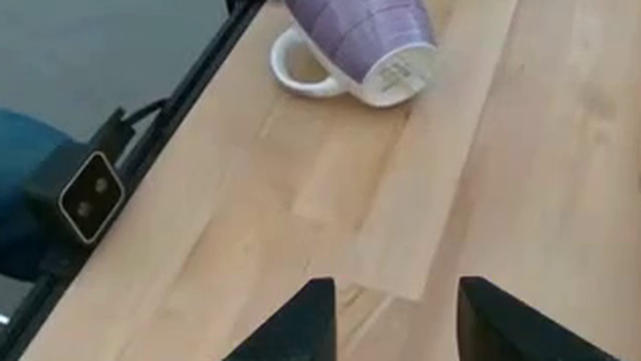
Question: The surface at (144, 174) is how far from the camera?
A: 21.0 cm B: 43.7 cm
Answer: B: 43.7 cm

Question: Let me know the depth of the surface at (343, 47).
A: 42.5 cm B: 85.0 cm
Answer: A: 42.5 cm

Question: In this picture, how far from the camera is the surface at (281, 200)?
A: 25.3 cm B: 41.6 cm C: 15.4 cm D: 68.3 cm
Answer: B: 41.6 cm

